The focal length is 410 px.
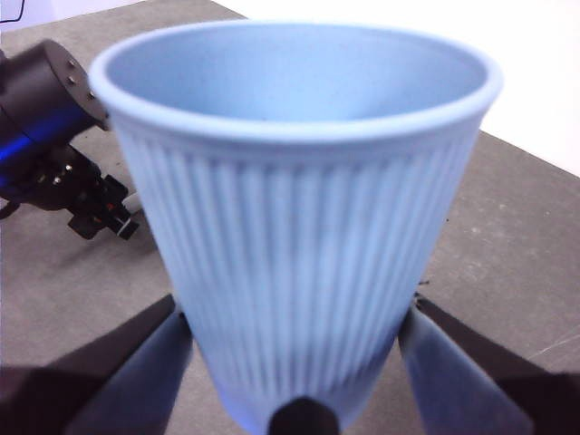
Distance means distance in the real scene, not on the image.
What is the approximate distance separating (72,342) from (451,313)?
15.40 inches

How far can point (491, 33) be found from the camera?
646 mm

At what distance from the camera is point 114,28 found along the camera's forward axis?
2.599ft

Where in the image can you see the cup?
(299, 218)

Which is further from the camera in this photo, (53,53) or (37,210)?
(37,210)

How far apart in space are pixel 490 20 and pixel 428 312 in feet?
2.208

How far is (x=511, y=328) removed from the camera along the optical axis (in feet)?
1.514

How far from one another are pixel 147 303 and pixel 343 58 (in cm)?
37.1

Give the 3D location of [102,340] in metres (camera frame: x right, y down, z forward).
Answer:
(-0.043, 0.027, 0.090)

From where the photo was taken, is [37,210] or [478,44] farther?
[478,44]

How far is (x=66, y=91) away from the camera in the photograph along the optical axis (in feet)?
0.950

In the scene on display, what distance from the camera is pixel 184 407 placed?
0.356 meters

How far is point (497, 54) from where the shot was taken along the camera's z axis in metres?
0.658

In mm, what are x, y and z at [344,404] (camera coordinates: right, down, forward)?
(12, 49, 107)

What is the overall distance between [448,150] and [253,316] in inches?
1.83

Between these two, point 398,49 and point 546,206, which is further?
point 546,206

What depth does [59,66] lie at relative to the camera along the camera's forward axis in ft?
0.960

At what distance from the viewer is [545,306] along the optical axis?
490 millimetres
